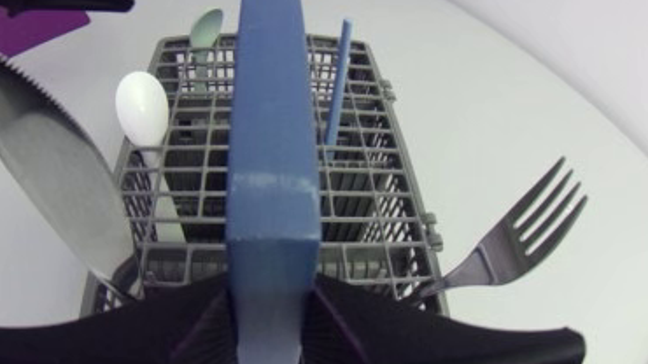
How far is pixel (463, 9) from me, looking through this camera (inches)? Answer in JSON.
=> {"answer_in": 25.4}
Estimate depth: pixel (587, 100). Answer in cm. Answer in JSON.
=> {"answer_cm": 54.0}
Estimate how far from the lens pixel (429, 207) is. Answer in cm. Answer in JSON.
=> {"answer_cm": 34.5}
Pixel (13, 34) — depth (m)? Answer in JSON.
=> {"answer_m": 0.433}
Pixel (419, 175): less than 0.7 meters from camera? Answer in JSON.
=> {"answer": true}
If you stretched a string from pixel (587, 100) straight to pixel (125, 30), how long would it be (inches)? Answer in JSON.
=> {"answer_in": 27.8}
